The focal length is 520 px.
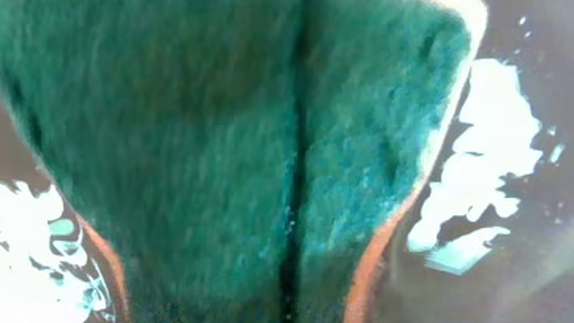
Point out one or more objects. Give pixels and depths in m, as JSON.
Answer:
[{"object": "green sponge", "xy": [234, 129], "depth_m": 0.063}]

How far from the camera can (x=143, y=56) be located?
0.203 feet

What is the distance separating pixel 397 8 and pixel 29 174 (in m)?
0.056

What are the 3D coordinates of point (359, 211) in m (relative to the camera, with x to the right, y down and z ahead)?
(0.009, 0.007, 0.068)

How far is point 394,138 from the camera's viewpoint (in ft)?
0.223

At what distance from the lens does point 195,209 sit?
0.210ft

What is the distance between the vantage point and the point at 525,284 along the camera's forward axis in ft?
0.281

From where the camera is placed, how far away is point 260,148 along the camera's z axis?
63 mm

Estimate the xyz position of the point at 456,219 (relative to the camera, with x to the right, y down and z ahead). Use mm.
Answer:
(26, 9, 81)

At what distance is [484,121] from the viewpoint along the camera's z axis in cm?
7.6

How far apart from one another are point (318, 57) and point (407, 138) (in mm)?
16

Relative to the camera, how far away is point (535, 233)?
0.272 ft

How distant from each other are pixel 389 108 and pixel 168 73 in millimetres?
28

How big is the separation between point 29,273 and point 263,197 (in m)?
0.043

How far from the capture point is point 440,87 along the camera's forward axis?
0.225 feet
